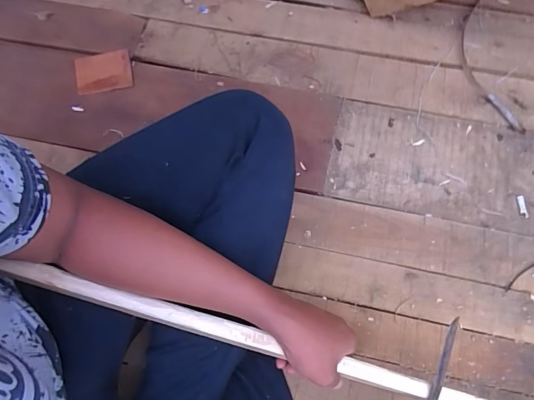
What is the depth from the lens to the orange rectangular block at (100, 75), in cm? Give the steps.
Edges: (75, 77), (131, 67)
Physical size parallel to the image plane: about 11.0 cm
Size in pixels = sqrt((131 - 75)^2 + (77 - 67)^2) = 57 px
Focal length: about 380 px
Distance from the camera = focal length * physical size / size in pixels = 380 * 11.0 / 57 = 73.3 cm
